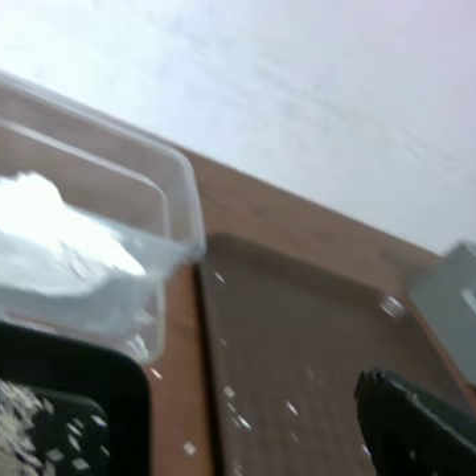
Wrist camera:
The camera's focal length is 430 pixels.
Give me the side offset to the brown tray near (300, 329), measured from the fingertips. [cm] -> Just about 12.0 centimeters to the right.
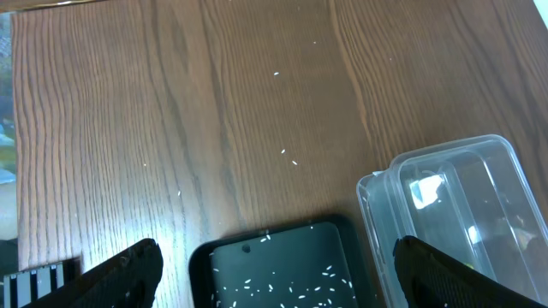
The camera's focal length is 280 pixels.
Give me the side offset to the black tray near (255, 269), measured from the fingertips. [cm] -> Just about 2.4 centimeters to the left.
